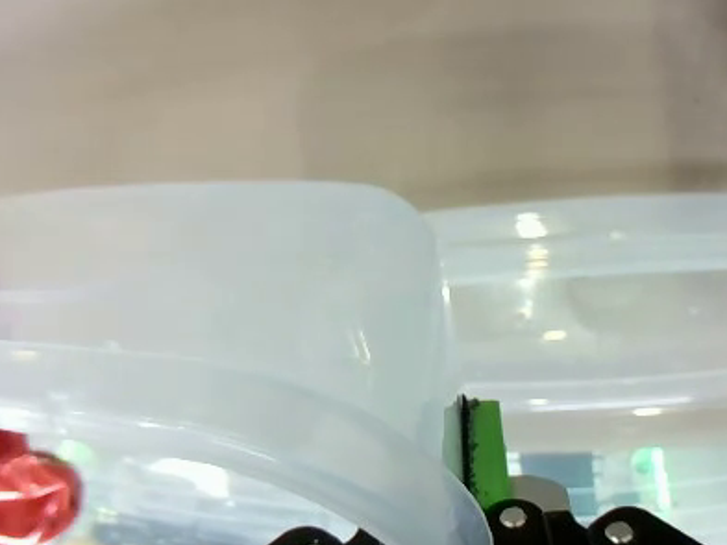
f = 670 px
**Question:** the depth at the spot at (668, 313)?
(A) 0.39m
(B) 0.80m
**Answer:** (A) 0.39m

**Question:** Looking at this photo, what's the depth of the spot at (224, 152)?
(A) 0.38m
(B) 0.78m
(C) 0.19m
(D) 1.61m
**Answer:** (A) 0.38m

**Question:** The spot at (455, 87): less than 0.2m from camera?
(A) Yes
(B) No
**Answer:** (B) No

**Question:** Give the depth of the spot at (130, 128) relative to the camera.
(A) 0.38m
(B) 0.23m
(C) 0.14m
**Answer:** (A) 0.38m

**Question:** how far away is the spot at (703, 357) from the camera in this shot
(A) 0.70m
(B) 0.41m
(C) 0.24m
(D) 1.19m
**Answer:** (B) 0.41m

